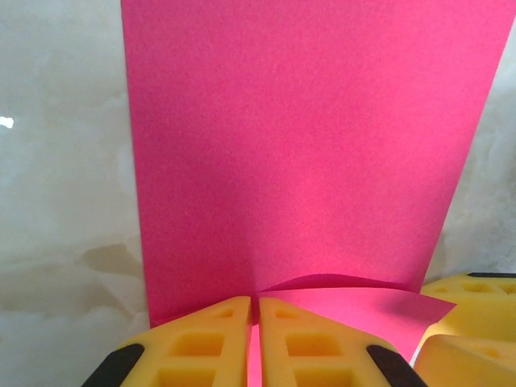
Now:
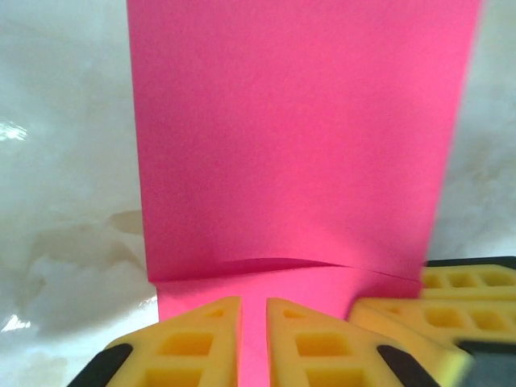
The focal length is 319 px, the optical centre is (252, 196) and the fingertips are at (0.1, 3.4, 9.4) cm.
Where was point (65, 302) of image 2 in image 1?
[29, 360]
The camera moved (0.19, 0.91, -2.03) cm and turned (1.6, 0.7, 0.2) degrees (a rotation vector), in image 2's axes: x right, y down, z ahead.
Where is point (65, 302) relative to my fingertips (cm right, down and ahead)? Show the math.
Same point in image 1: (29, 360)
Lens distortion: small
With the camera's turn undone = (29, 360) rotated by (-1.6, -0.7, -0.2) degrees = (20, 374)
Parallax in y = 374 - 302 = 72 px
Pixels from centre = 374 - 196 = 178 px
Depth = (focal length * move down - pixels from centre * move ahead) / parallax = (319 * 0.91 - 178 * (-2.03)) / 72 = (290.29 - (-361.34)) / 72 = 651.63 / 72 = 9.1 cm
Right of the camera = (x - centre x) * depth / focal length = (65 - 252) * 9.1 / 319 = -5.3 cm
Down from the camera = (y - centre y) * depth / focal length = (302 - 196) * 9.1 / 319 = 3.0 cm
Offset = (right, down, depth) - fingertips = (-5.3, 3.0, 9.1) - (0.1, 3.4, 9.4) = (-5.4, -0.4, -0.3) cm
Would closing now pinch that exact spot? no
